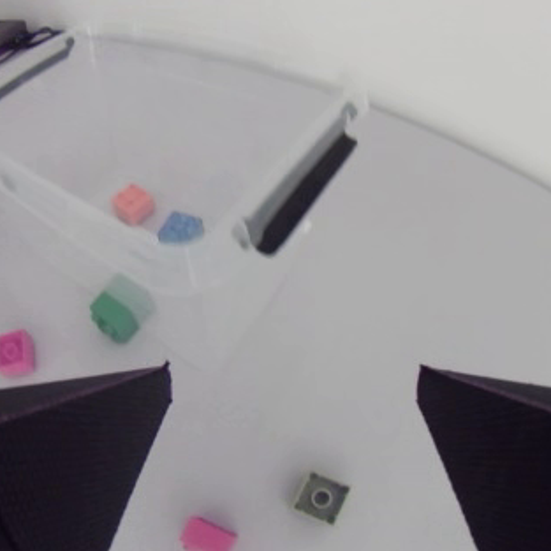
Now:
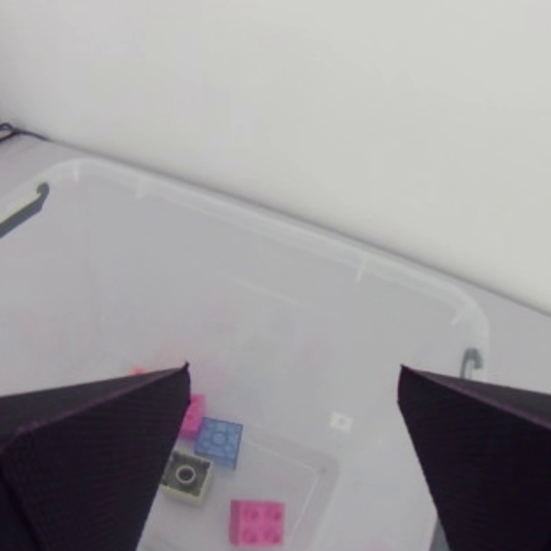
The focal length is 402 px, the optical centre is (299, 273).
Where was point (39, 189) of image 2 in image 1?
[67, 41]
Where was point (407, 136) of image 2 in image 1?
[385, 5]
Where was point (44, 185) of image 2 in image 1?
[71, 39]
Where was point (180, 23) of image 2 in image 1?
out of view
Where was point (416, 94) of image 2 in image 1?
out of view
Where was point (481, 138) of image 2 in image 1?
[451, 6]
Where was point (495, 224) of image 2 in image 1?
[472, 85]
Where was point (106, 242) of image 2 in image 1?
[118, 78]
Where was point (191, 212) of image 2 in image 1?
[173, 44]
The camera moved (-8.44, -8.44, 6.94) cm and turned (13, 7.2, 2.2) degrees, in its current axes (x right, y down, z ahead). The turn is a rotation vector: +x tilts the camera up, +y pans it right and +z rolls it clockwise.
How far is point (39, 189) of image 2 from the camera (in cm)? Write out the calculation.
In image 1: (67, 41)
Lens distortion: too large to triangulate
Estimated depth ~ 22.0 cm
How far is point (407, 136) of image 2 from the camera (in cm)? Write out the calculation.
In image 1: (385, 5)
Lens distortion: too large to triangulate
Estimated depth ~ 43.6 cm
